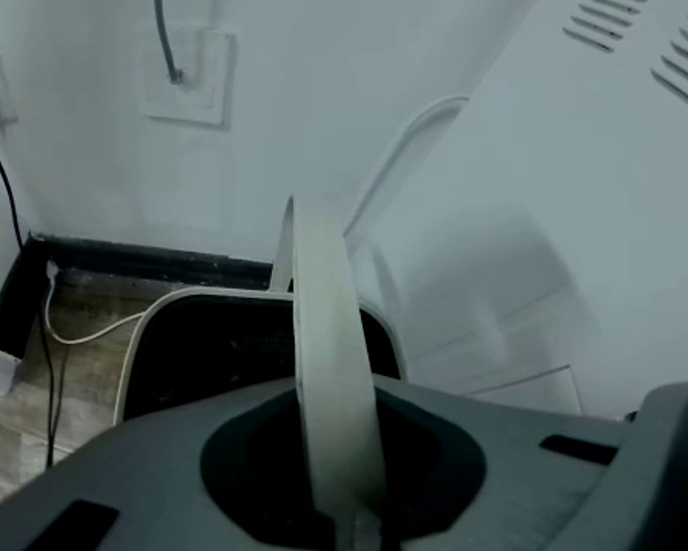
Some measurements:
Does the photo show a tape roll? nope
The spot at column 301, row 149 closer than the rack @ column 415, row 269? I can't answer that: there isn't a rack in the photo.
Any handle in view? yep
